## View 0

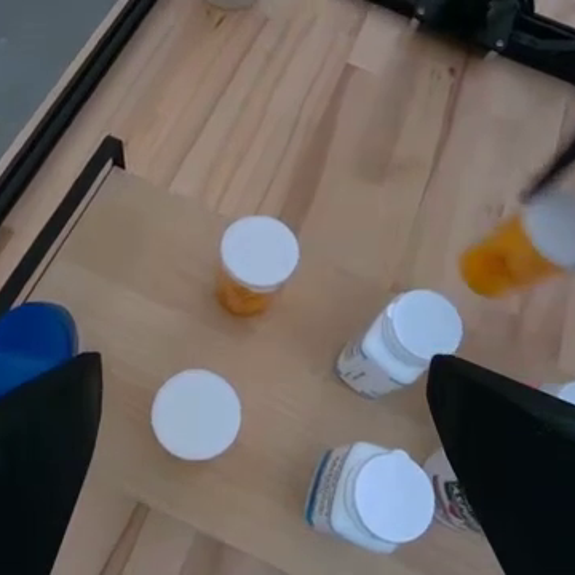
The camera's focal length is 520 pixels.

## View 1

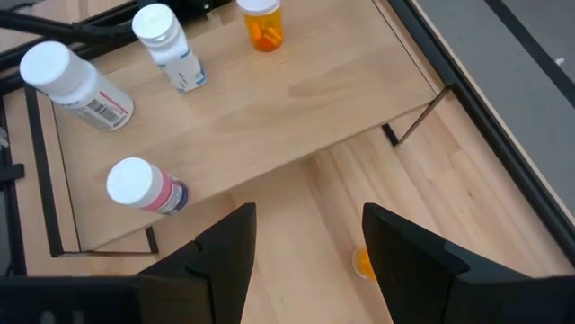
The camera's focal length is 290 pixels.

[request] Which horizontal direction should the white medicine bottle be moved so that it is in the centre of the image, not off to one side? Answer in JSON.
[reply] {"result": "right"}
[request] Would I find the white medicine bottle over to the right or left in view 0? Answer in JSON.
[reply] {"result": "right"}
